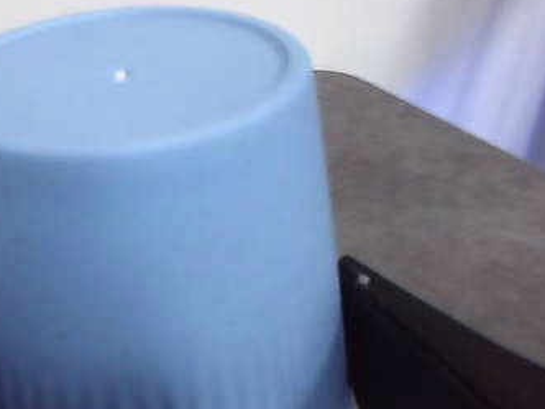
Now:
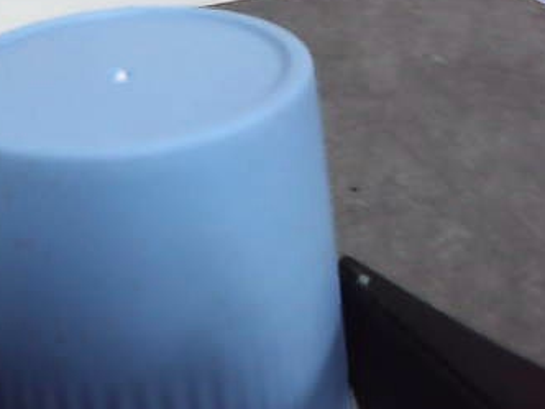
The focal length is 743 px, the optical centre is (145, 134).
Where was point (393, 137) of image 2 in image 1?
hidden
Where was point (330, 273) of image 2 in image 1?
on the gripper
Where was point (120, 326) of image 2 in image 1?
moved
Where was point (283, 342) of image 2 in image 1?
moved
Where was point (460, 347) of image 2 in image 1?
on the gripper
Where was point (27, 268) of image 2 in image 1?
moved
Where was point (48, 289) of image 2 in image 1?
moved
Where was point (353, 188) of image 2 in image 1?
hidden
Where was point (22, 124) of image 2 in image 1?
moved
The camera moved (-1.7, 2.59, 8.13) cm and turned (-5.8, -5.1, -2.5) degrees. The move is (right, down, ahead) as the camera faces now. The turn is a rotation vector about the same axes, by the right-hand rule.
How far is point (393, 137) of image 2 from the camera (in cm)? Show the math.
In image 1: hidden, so can't triangulate
Depth ≈ 57.6 cm
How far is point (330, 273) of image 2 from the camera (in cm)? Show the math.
In image 1: it moves with the camera, so can't triangulate
Depth ≈ 10.9 cm
